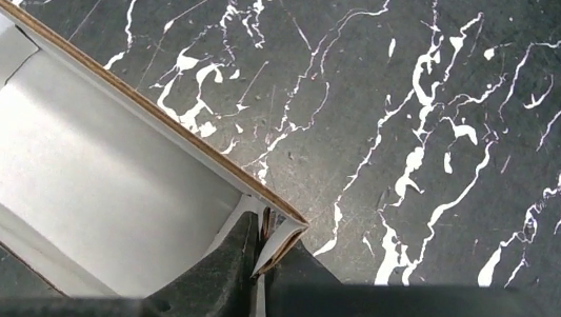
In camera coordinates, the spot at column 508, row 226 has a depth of 25 centimetres.
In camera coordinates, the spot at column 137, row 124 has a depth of 21 centimetres.
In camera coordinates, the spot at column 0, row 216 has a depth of 20 centimetres.
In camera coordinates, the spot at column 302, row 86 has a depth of 23 centimetres.
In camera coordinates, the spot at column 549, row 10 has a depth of 27 centimetres.
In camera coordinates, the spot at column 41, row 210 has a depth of 20 centimetres.
